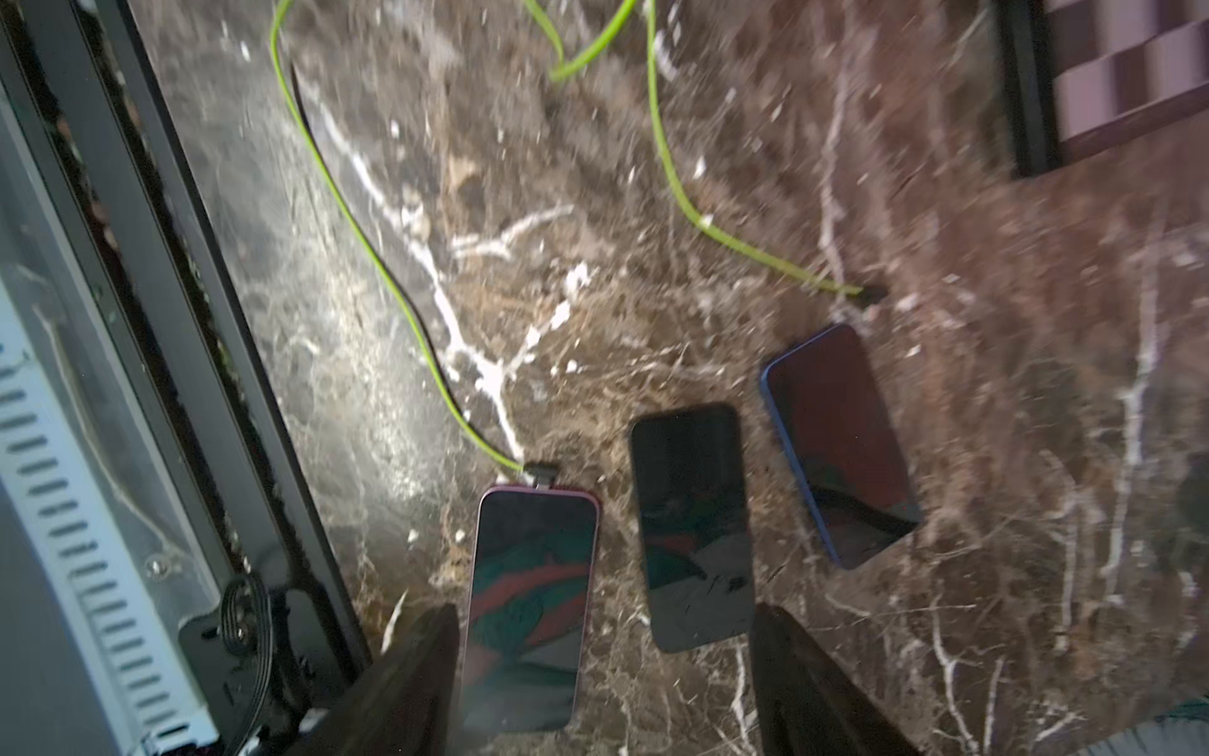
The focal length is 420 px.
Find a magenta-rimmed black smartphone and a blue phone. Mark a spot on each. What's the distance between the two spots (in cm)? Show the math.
Magenta-rimmed black smartphone: pixel (535, 533), depth ≈ 25.0 cm
Blue phone: pixel (816, 384), depth ≈ 26.7 cm
Gap in the image plane ≈ 19.3 cm
Depth gap = 26.7 − 25.0 = 1.7 cm
Distance = √(gap in the image plane² + depth gap²) = √(19.3² + 1.7²) = 19.4 cm
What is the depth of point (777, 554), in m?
0.288
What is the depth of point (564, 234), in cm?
23.7
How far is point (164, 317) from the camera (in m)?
0.214
